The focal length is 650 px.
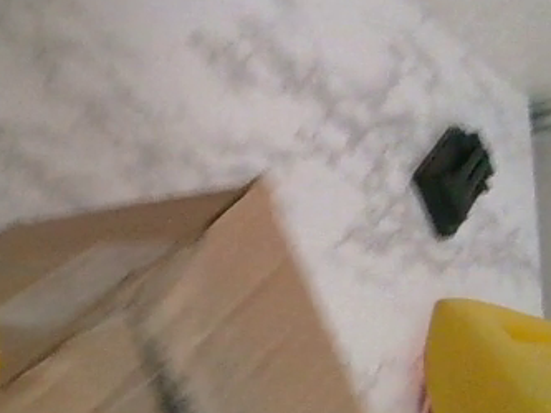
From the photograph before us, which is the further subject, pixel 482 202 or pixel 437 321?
pixel 482 202

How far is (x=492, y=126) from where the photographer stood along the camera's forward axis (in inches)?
29.89

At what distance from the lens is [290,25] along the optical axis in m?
0.502

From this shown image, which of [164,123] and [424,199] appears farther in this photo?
[424,199]

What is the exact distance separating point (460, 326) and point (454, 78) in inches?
25.79

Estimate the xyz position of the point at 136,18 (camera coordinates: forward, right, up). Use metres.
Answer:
(0.387, -0.086, 0.117)

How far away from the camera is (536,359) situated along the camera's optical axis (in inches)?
3.09

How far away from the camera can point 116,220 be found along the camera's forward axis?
0.774 ft

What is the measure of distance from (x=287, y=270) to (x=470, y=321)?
128 millimetres

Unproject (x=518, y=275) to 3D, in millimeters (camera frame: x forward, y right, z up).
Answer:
(753, 264, -72)

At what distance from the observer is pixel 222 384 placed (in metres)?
0.188

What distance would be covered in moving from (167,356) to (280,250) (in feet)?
0.181

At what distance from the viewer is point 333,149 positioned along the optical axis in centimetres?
52.6

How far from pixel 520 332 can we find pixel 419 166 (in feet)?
1.803

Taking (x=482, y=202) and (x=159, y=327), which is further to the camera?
(x=482, y=202)

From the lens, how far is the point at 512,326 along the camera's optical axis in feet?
0.287

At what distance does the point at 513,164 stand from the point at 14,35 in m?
0.623

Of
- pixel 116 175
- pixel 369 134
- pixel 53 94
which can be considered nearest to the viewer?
pixel 53 94

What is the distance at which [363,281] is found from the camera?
532 millimetres

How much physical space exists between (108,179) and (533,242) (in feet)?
1.937

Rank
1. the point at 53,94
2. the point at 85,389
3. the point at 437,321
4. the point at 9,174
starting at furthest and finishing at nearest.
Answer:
the point at 53,94 → the point at 9,174 → the point at 85,389 → the point at 437,321

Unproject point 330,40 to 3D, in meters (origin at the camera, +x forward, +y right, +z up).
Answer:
(0.541, 0.046, 0.140)

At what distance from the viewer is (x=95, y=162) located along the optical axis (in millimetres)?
355
